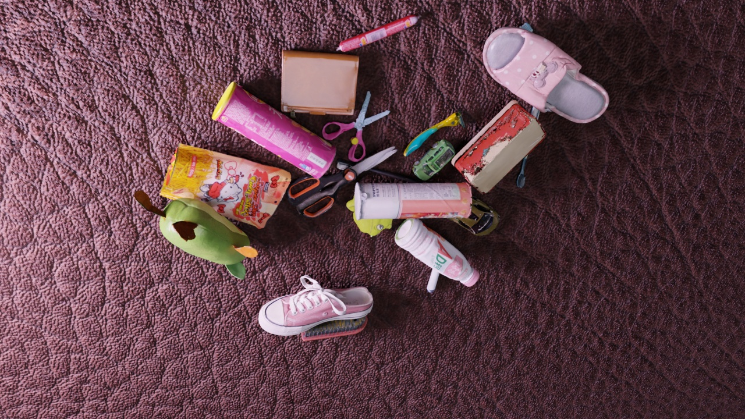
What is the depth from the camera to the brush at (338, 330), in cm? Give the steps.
Opposite edges: (301, 333), (366, 324)
Physical span across the view ≈ 14.2 cm
Span in the image = √((366 - 301)² + (333 - 324)²) = 66 px
Focal length ≈ 530 px
Distance = focal length × physical span / span in the image = 530 × 14.2 / 66 = 114.0 cm
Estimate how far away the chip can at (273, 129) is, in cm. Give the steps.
Opposite edges: (220, 98), (328, 168)
Physical span across the view ≈ 22.4 cm
Span in the image = √((328 - 220)² + (168 - 98)²) = 129 px
Distance = focal length × physical span / span in the image = 530 × 22.4 / 129 = 92.0 cm
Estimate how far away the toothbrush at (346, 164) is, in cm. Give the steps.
Opposite edges: (336, 166), (418, 180)
Physical span across the view ≈ 16.2 cm
Span in the image = √((418 - 336)² + (180 - 166)²) = 83 px
Distance = focal length × physical span / span in the image = 530 × 16.2 / 83 = 103.4 cm
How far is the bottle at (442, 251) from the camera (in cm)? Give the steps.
Opposite edges: (406, 219), (467, 286)
Physical span across the view ≈ 18.8 cm
Span in the image = √((467 - 406)² + (286 - 219)²) = 91 px
Distance = focal length × physical span / span in the image = 530 × 18.8 / 91 = 109.5 cm
